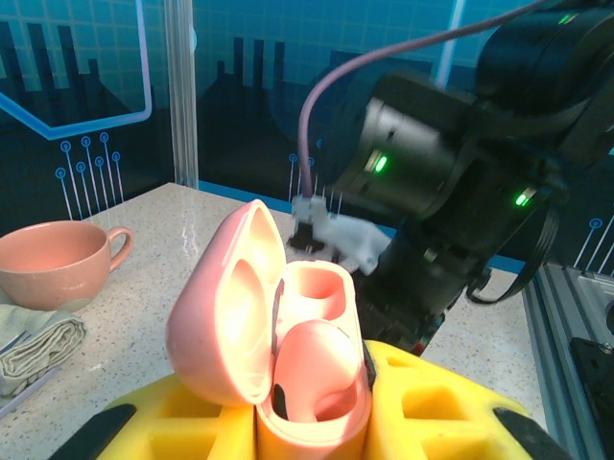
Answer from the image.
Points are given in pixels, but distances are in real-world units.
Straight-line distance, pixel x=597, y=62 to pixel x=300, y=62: 57.9 centimeters.
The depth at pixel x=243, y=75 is 72.5 centimeters.
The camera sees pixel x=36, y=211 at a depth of 56.6 centimeters.
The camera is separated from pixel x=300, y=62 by 67.5 centimeters.
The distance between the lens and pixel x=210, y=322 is 5.5 centimeters.
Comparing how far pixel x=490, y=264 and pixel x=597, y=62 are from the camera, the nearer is pixel x=597, y=62.
